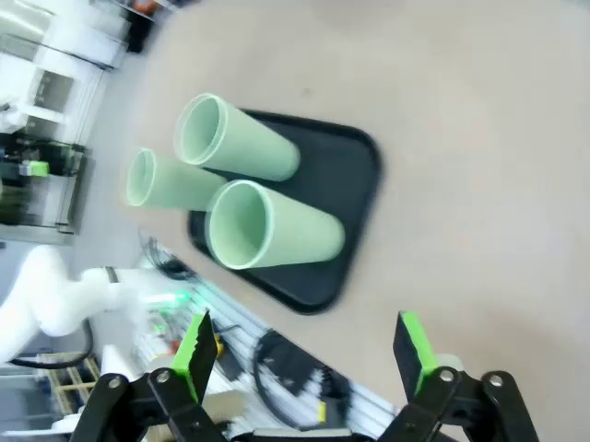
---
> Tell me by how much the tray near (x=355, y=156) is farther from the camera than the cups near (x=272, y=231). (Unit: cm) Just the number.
13.6
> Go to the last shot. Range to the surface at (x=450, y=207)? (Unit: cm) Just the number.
35.9
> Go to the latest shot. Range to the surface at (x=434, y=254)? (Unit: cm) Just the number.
36.6
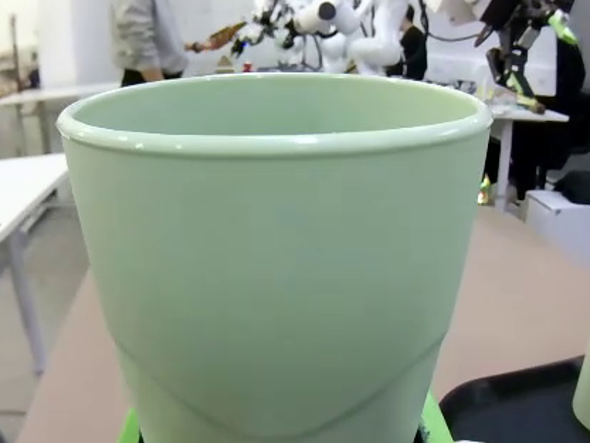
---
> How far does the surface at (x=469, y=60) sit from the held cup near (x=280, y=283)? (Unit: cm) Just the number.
227.8
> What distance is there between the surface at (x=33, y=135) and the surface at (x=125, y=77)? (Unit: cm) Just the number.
156.9
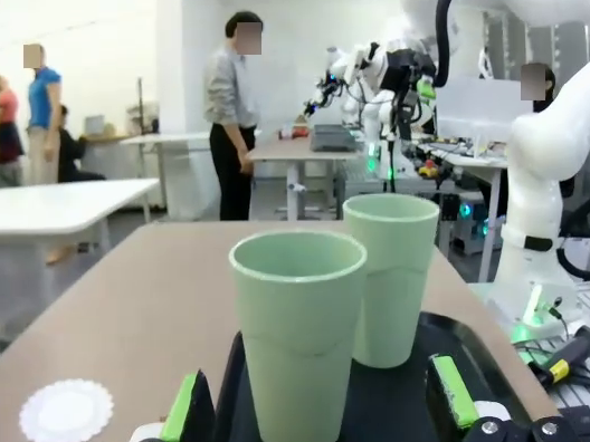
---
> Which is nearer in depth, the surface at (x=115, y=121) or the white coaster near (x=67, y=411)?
white coaster near (x=67, y=411)
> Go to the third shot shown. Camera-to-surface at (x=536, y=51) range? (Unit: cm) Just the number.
365.8
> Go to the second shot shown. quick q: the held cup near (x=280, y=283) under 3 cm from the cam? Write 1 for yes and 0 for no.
0
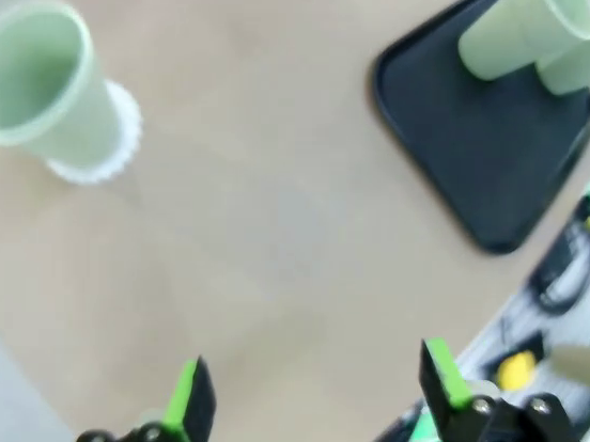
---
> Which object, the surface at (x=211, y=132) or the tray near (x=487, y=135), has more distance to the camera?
tray near (x=487, y=135)
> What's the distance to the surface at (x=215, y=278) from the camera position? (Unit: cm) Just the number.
33.5
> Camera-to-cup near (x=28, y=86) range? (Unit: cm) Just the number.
22.5
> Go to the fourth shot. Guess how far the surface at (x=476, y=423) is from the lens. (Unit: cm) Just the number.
8.1
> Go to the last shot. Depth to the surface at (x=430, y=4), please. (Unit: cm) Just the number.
39.8
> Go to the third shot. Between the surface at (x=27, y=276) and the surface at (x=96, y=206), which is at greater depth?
surface at (x=27, y=276)
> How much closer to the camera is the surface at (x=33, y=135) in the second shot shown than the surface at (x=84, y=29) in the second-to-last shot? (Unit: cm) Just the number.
102.6
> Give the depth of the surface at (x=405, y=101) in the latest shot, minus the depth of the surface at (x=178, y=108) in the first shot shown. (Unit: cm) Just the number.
-31.0
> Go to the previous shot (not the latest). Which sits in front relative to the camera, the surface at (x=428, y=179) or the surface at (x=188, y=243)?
surface at (x=188, y=243)
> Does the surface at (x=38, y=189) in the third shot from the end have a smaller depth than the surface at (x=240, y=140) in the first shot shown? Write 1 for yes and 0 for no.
0
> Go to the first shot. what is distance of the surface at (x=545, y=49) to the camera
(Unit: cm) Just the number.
29.0
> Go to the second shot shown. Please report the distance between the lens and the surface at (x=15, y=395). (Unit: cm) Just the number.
158.9
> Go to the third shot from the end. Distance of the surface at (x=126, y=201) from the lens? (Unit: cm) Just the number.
6.3
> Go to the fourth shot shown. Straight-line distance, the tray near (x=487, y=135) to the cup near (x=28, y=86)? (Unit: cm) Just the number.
45.4
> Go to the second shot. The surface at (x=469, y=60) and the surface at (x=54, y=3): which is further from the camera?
surface at (x=54, y=3)
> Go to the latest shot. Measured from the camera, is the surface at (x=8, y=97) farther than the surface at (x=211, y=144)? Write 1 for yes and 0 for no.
0
